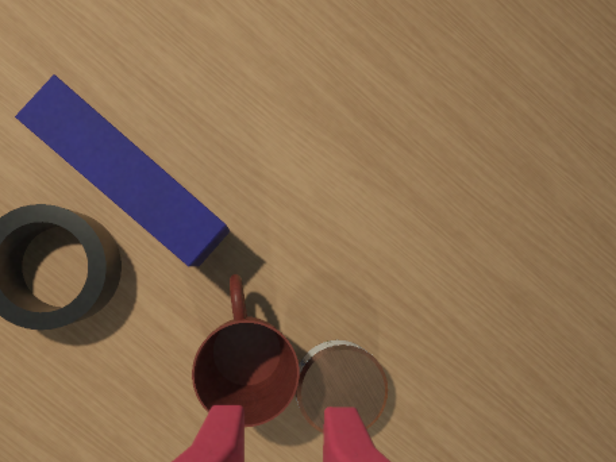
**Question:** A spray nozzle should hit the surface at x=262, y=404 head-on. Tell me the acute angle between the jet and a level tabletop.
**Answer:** ~4 deg

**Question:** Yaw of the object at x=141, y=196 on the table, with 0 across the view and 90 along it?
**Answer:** ~41 deg

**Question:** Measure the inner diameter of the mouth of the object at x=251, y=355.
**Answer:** ~7.9 cm

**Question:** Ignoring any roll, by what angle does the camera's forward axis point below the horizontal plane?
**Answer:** ~82 deg

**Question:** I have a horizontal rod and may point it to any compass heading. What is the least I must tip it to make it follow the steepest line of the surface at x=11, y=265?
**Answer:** ~90 deg

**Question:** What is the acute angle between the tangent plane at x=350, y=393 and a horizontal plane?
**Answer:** ~0 deg

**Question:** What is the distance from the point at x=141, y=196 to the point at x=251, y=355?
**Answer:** ~18.3 cm

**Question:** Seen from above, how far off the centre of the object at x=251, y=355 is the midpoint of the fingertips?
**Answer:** ~3.5 cm

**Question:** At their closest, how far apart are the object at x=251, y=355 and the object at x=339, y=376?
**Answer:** ~1.4 cm

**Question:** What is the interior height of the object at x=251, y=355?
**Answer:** ~9.1 cm

